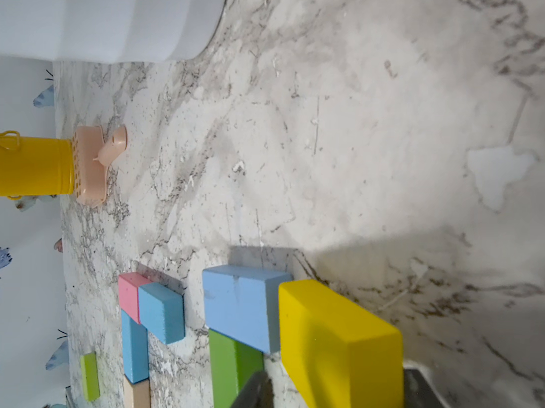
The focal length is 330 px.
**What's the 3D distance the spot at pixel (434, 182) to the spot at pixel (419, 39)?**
3.9 cm.

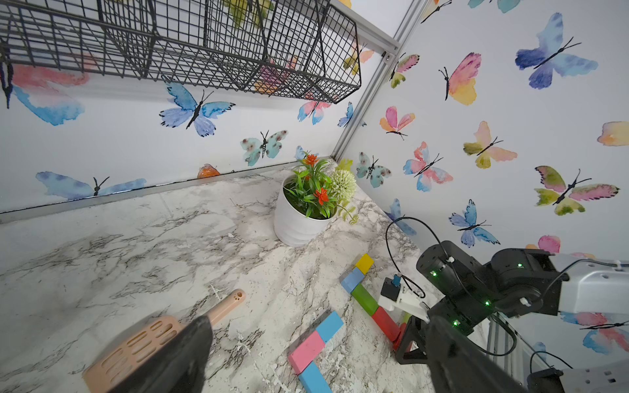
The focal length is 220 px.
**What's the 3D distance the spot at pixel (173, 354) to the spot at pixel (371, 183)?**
85.8 cm.

